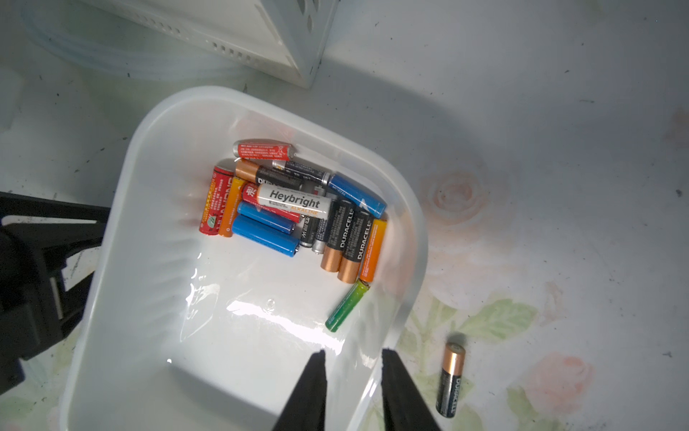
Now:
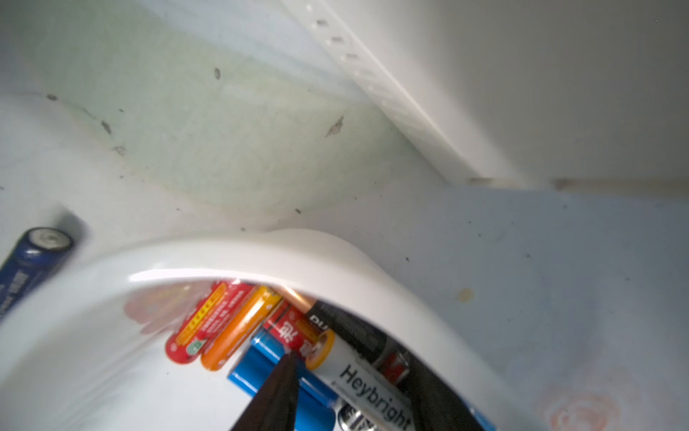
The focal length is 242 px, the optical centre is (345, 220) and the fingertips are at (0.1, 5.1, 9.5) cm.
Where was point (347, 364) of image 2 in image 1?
[272, 190]
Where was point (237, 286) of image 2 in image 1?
[218, 177]
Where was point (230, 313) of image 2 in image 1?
[221, 195]
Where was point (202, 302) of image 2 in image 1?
[207, 195]
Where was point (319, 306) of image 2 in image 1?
[259, 172]
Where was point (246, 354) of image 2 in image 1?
[239, 217]
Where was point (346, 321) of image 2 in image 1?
[275, 175]
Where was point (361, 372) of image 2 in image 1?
[282, 191]
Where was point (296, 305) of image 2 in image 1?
[250, 179]
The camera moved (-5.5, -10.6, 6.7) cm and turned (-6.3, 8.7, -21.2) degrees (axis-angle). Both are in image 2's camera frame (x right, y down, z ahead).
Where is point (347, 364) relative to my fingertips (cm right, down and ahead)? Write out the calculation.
Same point in image 1: (272, 190)
Lens distortion: small
Without the rotation = (272, 190) rotated by (6.3, -8.7, 21.2) degrees = (251, 127)
Disparity in y = 127 − 364 = -237 px
Pixels from centre = 127 − 220 = -93 px
Depth = (focal length × move down − pixels from centre × move ahead) / disparity = (242 × (-10.6) − (-93) × 6.7) / (-237) = (-2565.2 − (-623.1)) / (-237) = -1942.1 / (-237) = 8.2 cm
Right of the camera ≈ 0.1 cm
Down from the camera ≈ 4.5 cm
From the fingertips = (right, down, depth) − fingertips = (0.1, 4.5, 8.2) − (0.1, 5.1, 9.5) = (0.0, -0.6, -1.3) cm
Would closing now pinch that exact spot? maybe
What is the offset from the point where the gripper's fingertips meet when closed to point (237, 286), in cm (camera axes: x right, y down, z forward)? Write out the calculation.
Same point in image 1: (218, 177)
Lens distortion: small
Without the rotation = (218, 177) rotated by (6.3, -8.7, 21.2) degrees = (195, 87)
Disparity in y = 87 − 286 = -199 px
Pixels from centre = 87 − 220 = -133 px
Depth = (focal length × move down − pixels from centre × move ahead) / disparity = (242 × (-10.6) − (-133) × 6.7) / (-199) = (-2565.2 − (-891.1)) / (-199) = -1674.1 / (-199) = 8.4 cm
Right of the camera ≈ -3.8 cm
Down from the camera ≈ 2.1 cm
From the fingertips = (right, down, depth) − fingertips = (-3.8, 2.1, 8.4) − (0.1, 5.1, 9.5) = (-3.9, -3.0, -1.1) cm
Would closing now pinch that exact spot? no
